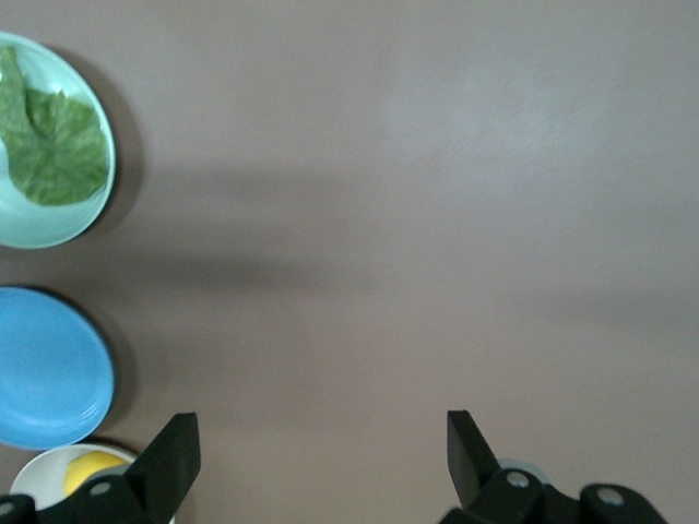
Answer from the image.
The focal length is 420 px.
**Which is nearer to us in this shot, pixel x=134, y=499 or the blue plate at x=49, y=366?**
Pixel x=134, y=499

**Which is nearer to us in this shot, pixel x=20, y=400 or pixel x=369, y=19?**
Pixel x=369, y=19

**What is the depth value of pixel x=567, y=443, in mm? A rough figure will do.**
498 millimeters

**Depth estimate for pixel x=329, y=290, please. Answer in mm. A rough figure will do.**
458 millimeters

